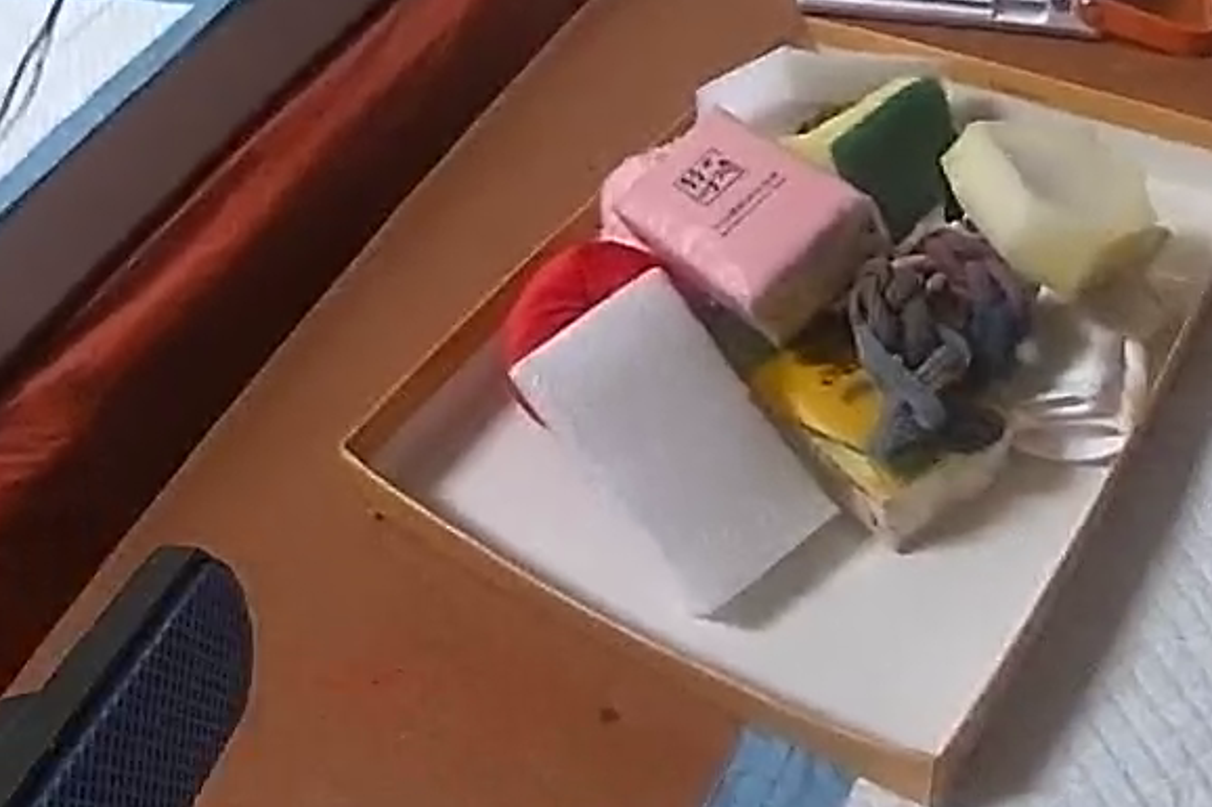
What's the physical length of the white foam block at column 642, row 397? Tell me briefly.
Around 3.5 inches, longest side.
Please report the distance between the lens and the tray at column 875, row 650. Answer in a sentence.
The camera is 13.5 inches from the tray at column 875, row 650.
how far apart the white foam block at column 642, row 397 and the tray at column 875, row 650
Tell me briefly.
Roughly 3.8 inches.
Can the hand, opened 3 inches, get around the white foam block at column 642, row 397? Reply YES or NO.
YES.
